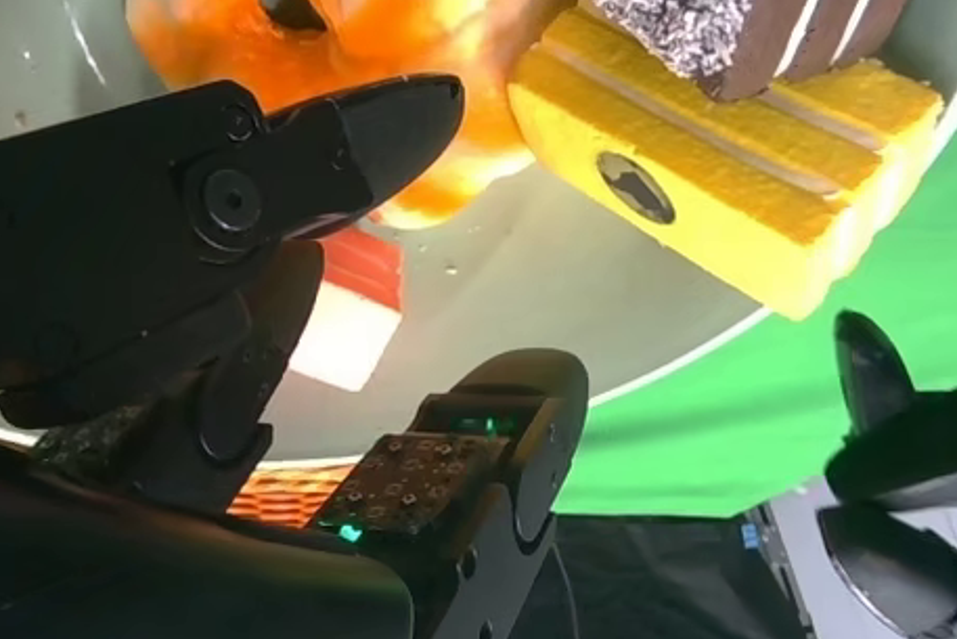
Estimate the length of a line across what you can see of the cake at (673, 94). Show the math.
Actual span ≈ 6.7 cm
Endpoints: (554, 24), (890, 222)
Span in the image = √((890 - 554)² + (222 - 24)²) = 390 px
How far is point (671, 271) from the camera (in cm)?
20.0
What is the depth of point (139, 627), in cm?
5.7
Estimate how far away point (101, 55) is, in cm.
18.6
